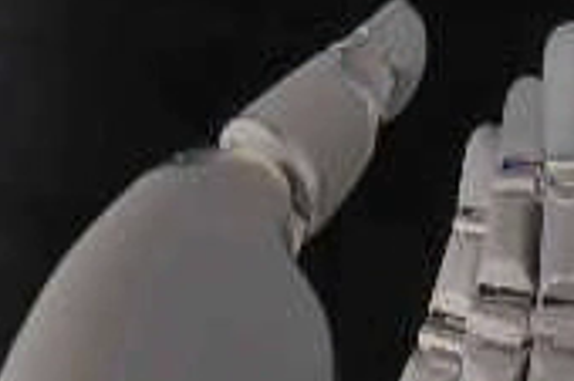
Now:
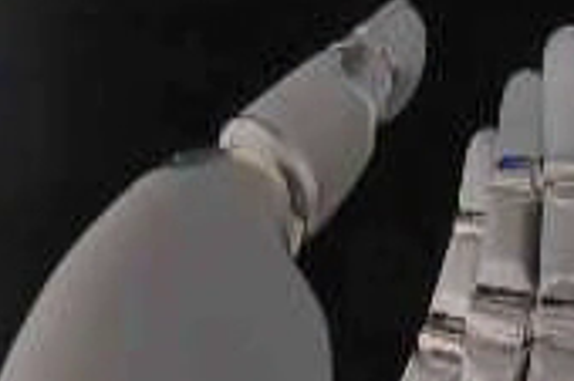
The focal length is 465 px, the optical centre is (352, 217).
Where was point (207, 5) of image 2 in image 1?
out of view
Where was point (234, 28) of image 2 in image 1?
out of view
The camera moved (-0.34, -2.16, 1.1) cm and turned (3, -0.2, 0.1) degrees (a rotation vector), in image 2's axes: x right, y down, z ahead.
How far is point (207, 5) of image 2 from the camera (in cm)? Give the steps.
In image 1: out of view, so can't triangulate
Estimated depth ~ 88.5 cm
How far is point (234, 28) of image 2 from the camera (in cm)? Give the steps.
In image 1: out of view, so can't triangulate
Estimated depth ~ 84.9 cm
